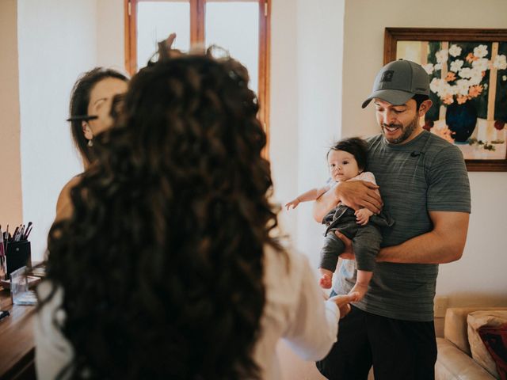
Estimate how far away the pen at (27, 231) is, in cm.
182.4
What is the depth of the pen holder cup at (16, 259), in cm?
173.0
